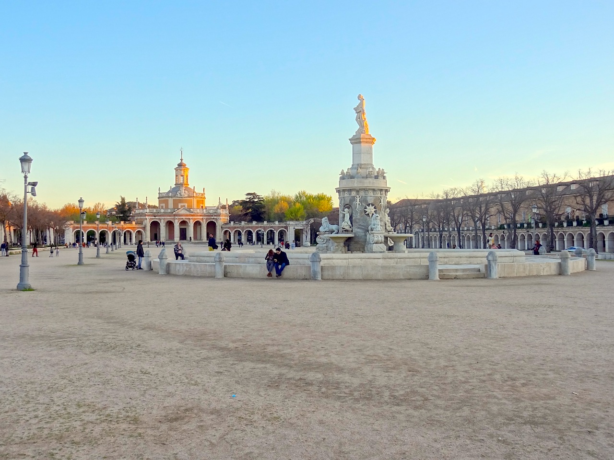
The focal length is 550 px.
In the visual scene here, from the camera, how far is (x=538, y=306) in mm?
12258

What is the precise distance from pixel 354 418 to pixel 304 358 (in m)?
2.38

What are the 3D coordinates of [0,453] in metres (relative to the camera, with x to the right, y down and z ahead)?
(-2.40, 1.75, 4.32)

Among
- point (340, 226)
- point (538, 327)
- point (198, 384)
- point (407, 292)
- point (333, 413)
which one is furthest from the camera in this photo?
point (340, 226)

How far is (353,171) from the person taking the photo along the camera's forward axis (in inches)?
1014

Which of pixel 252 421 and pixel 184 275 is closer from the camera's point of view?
pixel 252 421

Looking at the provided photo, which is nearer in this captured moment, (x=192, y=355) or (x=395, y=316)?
(x=192, y=355)

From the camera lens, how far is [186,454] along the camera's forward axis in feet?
14.2

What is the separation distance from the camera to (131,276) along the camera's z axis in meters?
22.6

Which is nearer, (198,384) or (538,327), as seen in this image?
(198,384)

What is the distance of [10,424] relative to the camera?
16.2ft

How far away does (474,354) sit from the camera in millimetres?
7559

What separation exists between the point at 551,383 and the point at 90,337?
6814 mm

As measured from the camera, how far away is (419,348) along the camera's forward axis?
26.1 ft

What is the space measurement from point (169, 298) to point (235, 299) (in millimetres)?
1829

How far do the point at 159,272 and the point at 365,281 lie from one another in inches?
379

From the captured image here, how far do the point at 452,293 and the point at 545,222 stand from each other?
62.5m

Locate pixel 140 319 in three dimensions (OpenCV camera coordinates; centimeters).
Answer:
(-325, 176, 1078)

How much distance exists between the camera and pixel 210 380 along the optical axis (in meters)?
6.37

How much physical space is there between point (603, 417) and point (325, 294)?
995cm

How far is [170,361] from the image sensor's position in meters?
7.29

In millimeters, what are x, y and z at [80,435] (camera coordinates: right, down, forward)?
(-1926, 1750, 4703)

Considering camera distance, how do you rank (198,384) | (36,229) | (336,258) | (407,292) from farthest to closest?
(36,229) → (336,258) → (407,292) → (198,384)
